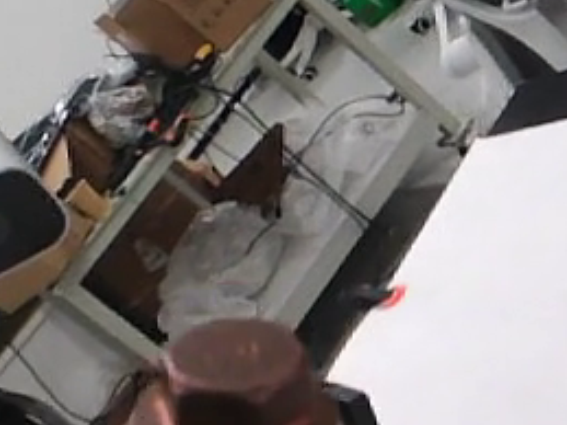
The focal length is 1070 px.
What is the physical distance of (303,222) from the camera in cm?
221.1

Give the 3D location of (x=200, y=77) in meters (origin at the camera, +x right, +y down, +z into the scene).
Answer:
(-0.174, -0.281, 2.205)

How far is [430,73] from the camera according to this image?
2740 millimetres

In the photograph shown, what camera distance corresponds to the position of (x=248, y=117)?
2625 millimetres

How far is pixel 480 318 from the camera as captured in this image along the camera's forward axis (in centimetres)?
68.0

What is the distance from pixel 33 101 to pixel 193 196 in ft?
4.050

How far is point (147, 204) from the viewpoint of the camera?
2396 mm

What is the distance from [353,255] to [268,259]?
18.8 cm

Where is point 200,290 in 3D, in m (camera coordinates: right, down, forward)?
(-0.176, 0.164, 2.244)

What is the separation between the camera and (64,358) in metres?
2.169

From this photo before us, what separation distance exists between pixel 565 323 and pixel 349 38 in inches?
69.42

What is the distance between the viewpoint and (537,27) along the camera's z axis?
4.270ft

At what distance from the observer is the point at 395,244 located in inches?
88.63

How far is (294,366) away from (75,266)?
6.505ft

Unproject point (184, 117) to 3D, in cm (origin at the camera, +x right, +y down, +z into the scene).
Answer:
(-20.1, -19.4, 215.4)

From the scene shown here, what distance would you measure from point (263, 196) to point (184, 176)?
21.5 centimetres

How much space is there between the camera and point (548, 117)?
80.9cm
